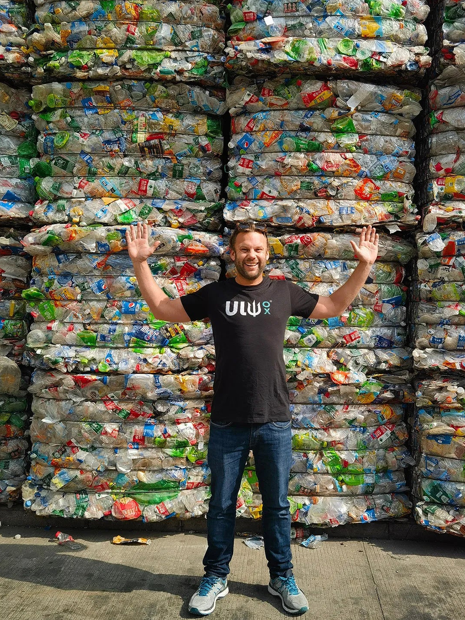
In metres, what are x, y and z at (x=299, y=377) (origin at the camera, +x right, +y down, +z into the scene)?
(0.40, 0.40, 3.33)

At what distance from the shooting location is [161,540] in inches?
135

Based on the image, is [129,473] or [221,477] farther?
[129,473]

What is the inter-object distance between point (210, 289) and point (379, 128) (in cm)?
148

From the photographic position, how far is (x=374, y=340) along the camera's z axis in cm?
340

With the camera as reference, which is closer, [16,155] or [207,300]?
[207,300]

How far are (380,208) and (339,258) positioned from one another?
0.38 metres

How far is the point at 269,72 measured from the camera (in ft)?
10.8

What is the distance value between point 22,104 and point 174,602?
3066mm

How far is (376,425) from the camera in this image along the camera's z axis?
3439 millimetres

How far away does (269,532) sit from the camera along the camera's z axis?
9.15 ft

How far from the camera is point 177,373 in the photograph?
11.1 feet

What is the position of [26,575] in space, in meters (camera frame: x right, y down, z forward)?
(-1.09, 1.42, 3.04)

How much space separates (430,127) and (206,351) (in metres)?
1.92

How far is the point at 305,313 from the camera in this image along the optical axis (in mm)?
2879

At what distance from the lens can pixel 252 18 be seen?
3234 millimetres

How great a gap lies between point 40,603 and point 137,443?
37.0 inches

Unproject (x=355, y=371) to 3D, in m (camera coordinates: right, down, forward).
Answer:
(0.74, 0.37, 3.36)

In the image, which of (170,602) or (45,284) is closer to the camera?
(170,602)

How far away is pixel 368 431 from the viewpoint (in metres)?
3.43

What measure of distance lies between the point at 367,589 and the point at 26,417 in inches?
90.4
